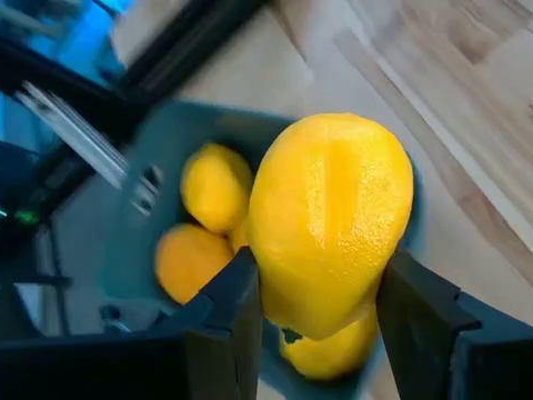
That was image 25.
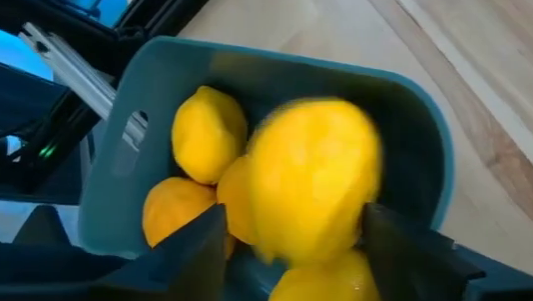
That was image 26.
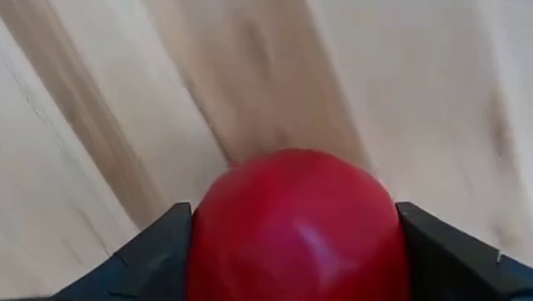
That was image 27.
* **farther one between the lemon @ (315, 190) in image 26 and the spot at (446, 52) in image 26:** the spot at (446, 52) in image 26
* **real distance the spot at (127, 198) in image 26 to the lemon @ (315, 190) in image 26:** 17 cm
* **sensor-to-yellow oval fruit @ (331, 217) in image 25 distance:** 9 cm
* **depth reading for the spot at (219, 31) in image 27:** 12 cm
